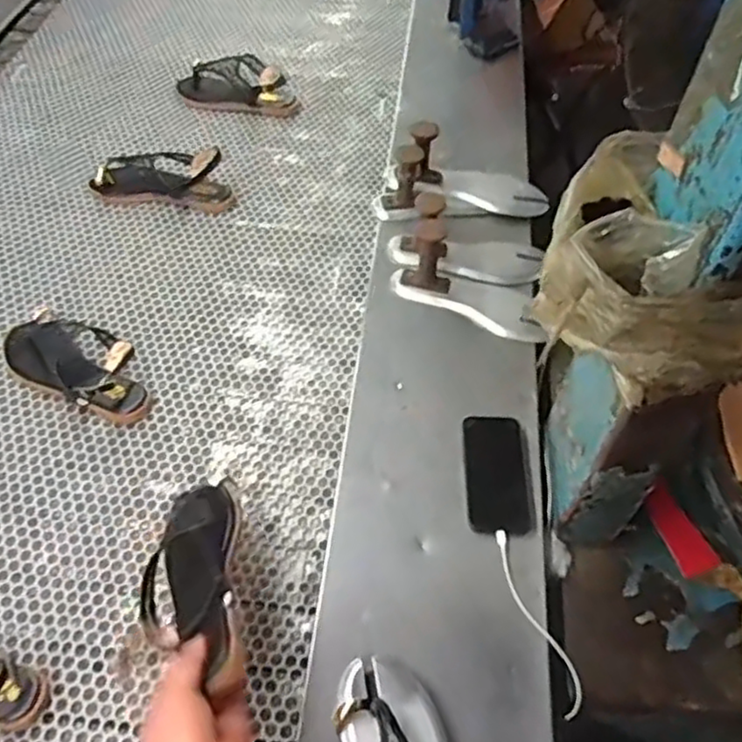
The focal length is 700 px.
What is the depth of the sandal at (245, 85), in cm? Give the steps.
Edges: (176, 86), (297, 98)
True size across the line of sight ≈ 23.5 cm
Size in pixels = √((297 − 176)² + (98 − 86)²) = 122 px
Distance = focal length × true size / size in pixels = 700 × 23.5 / 122 = 134.8 cm
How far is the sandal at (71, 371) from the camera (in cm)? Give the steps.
Edges: (4, 338), (151, 401)
True size across the line of sight ≈ 21.3 cm
Size in pixels = √((151 − 4)² + (401 − 338)²) = 160 px
Distance = focal length × true size / size in pixels = 700 × 21.3 / 160 = 93.2 cm
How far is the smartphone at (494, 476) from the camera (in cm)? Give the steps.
Edges: (499, 417), (508, 536)
True size across the line of sight ≈ 14.2 cm
Size in pixels = √((508 − 499)² + (536 − 417)²) = 119 px
Distance = focal length × true size / size in pixels = 700 × 14.2 / 119 = 83.5 cm
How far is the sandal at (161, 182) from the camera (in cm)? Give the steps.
Edges: (101, 198), (228, 186)
True size across the line of sight ≈ 21.2 cm
Size in pixels = √((228 − 101)² + (198 − 186)²) = 128 px
Distance = focal length × true size / size in pixels = 700 × 21.2 / 128 = 115.9 cm
